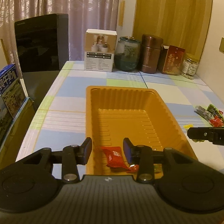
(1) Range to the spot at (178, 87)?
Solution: 56.1 cm
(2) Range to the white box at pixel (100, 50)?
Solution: 51.1 cm
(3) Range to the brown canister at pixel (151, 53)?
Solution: 56.6 cm
